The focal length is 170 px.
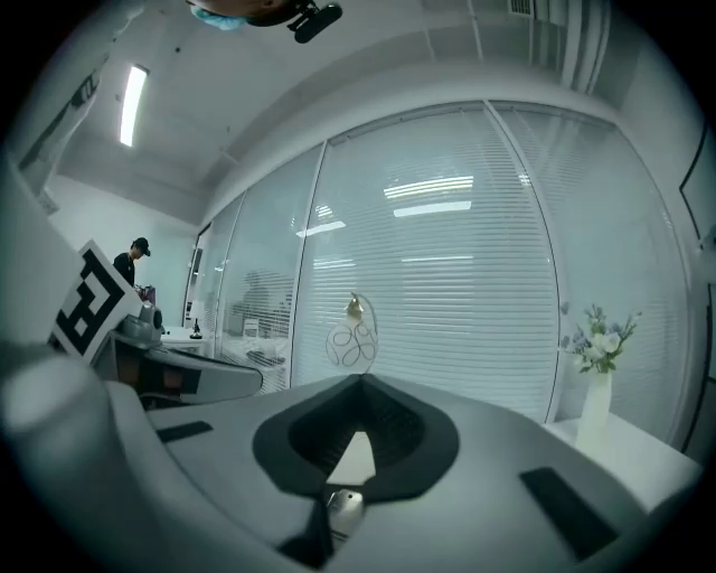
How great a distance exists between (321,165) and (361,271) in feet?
2.677

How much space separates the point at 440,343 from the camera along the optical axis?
52.0 cm

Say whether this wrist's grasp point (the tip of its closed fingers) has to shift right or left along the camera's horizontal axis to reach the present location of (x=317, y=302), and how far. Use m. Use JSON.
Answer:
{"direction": "left", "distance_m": 0.193}

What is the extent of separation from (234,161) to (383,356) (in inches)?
122.26

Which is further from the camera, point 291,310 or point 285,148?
point 285,148

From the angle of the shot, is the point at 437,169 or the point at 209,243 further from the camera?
the point at 209,243

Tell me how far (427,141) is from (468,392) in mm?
1093

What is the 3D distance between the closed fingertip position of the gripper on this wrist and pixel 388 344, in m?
0.527

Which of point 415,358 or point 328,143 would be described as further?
point 328,143

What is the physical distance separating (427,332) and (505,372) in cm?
29.1

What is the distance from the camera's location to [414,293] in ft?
1.925

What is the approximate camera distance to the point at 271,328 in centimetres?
88.2

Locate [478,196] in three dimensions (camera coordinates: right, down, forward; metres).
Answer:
(0.455, -0.354, 0.524)

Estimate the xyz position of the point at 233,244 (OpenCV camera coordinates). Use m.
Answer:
(-1.166, -0.403, 1.314)

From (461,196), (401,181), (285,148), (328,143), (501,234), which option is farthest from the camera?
(285,148)

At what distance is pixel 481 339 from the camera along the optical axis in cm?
46.1

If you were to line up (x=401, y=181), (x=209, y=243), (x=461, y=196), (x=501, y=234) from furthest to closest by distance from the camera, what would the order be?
(x=209, y=243) → (x=401, y=181) → (x=461, y=196) → (x=501, y=234)

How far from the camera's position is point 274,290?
913 millimetres

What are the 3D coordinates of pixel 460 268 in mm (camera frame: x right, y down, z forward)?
(345, -70, 528)

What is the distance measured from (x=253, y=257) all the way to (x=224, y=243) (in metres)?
0.758

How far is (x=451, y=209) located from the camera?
0.567 meters

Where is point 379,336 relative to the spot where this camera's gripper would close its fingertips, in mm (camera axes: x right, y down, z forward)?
(81, 128, 511)

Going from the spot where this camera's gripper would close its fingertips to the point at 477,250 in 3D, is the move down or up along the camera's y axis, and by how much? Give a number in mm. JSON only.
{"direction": "up", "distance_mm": 185}

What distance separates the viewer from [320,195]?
2.927ft

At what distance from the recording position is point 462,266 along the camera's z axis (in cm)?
52.5

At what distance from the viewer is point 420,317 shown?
1.852 feet

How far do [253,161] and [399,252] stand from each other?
7.278 feet
